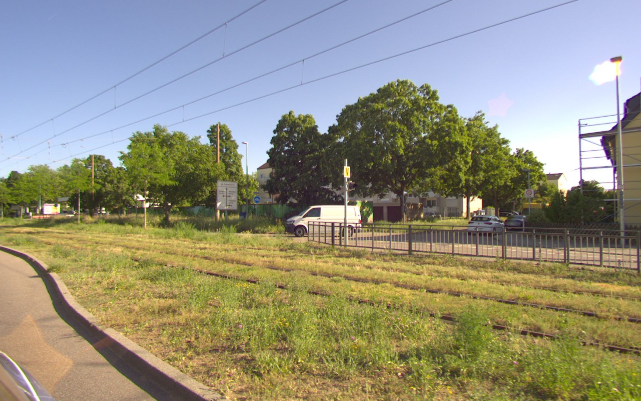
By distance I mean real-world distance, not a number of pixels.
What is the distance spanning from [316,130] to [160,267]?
2436cm

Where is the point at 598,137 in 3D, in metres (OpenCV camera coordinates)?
(17.32, -3.83, 22.99)

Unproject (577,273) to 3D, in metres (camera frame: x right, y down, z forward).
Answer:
(6.17, 1.71, 8.89)

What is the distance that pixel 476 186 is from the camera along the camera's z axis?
48.3 meters

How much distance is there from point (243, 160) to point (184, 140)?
420 inches

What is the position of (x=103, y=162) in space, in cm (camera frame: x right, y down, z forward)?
(-4263, -733, 7215)

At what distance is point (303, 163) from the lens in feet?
110

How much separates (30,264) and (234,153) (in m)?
37.6

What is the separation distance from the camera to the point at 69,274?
9.04 meters

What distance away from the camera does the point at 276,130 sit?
36626 millimetres

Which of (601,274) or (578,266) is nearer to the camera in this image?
(601,274)

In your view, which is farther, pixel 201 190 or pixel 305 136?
pixel 201 190

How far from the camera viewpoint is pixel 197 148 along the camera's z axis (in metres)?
39.4

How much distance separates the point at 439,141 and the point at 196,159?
24572 mm

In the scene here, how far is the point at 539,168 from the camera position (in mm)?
55439

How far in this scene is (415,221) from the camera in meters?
47.6

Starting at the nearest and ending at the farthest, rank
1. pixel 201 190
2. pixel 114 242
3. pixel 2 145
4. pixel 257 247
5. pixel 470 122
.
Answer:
pixel 257 247 → pixel 114 242 → pixel 2 145 → pixel 201 190 → pixel 470 122

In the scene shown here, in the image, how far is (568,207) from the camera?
20.0 m

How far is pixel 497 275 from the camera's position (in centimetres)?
891

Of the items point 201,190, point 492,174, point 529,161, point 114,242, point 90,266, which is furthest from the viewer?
point 529,161

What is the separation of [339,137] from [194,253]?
21587 millimetres

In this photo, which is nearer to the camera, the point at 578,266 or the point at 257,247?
the point at 578,266

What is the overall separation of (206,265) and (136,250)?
6.66 m
